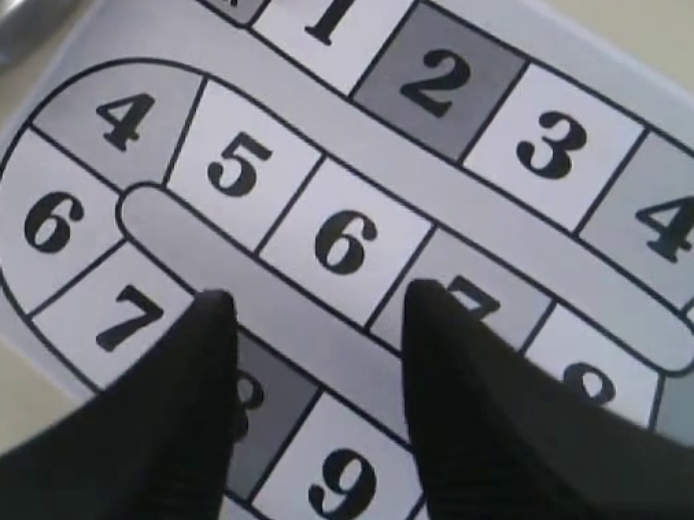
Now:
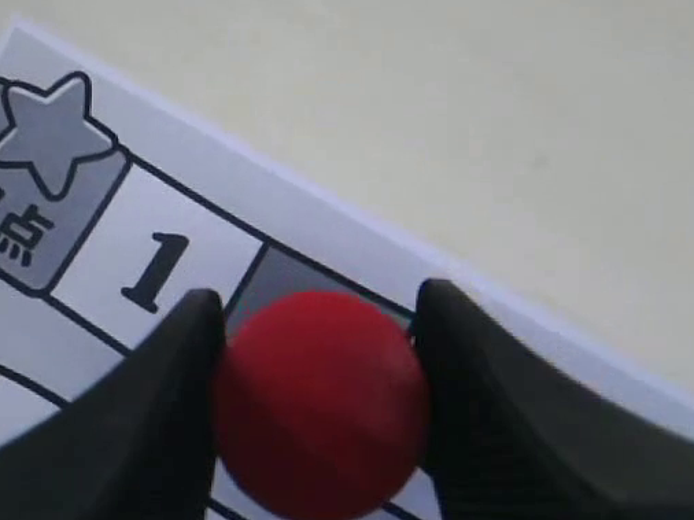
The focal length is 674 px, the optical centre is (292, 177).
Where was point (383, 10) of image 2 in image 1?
out of view
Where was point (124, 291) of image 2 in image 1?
[306, 29]
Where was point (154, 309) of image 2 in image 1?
[328, 43]
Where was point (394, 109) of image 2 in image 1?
out of view
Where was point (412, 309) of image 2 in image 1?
[528, 53]
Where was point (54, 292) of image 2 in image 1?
[254, 26]
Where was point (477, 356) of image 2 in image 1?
on the gripper
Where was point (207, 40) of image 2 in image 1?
out of view
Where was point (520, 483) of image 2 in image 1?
on the gripper
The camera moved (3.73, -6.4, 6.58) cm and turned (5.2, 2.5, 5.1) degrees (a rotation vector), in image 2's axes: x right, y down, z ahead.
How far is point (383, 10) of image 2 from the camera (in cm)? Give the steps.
Match in image 1: out of view, so can't triangulate
Depth by eye ≈ 20.0 cm
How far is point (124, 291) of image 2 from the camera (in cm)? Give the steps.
Match in image 1: (306, 29)
Lens distortion: small
Without the rotation = (306, 29) rotated by (-5.2, -2.5, -5.1) degrees = (266, 93)
Disparity in y = 93 - 291 = -198 px
Pixels from centre = 93 - 177 = -84 px
Depth = (focal length · move down - pixels from centre · move ahead) / disparity = (674 · (-6.4) - (-84) · 6.58) / (-198) = (-4313.6 - (-552.72)) / (-198) = -3760.88 / (-198) = 19.0 cm
